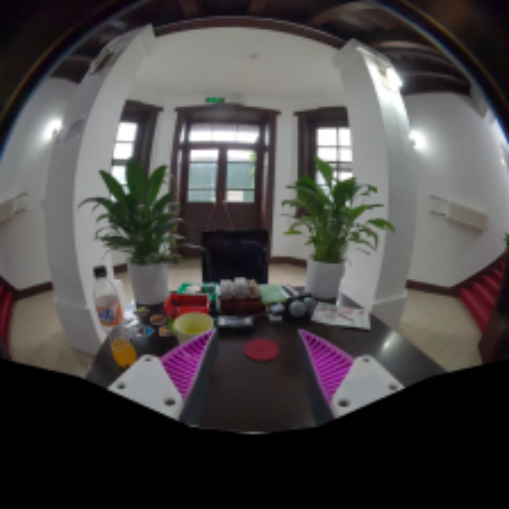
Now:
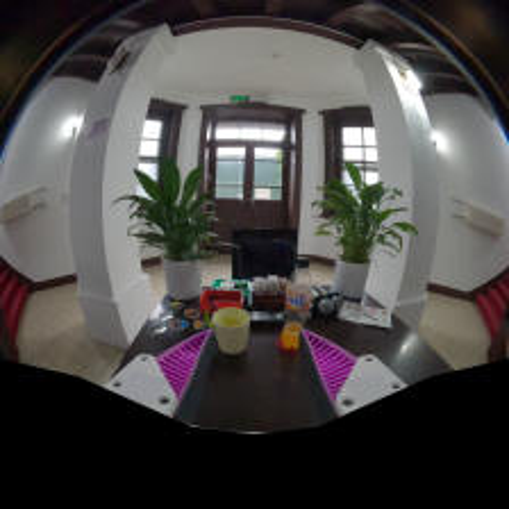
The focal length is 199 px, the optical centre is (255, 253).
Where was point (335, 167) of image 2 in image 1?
[308, 167]
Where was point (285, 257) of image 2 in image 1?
[256, 260]
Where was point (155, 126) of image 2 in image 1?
[130, 128]
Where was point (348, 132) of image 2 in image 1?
[323, 133]
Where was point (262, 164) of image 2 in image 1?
[235, 166]
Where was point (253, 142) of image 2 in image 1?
[226, 144]
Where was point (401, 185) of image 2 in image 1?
[375, 181]
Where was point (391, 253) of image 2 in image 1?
[366, 251]
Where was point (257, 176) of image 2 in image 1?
[230, 178]
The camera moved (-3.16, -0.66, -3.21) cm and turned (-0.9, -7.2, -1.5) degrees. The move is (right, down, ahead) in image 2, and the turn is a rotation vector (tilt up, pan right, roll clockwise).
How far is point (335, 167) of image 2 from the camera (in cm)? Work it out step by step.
Same point in image 1: (308, 167)
Lens distortion: too large to triangulate
Estimated depth ≈ 320.9 cm
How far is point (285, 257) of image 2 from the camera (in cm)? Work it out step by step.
Same point in image 1: (256, 260)
Lens distortion: small
Without the rotation = (256, 260) rotated by (0.9, 7.2, 1.5) degrees = (281, 257)
Disparity in x = 281 − 285 = -4 px, too small to triangulate
Estimated depth ≈ 120.3 cm
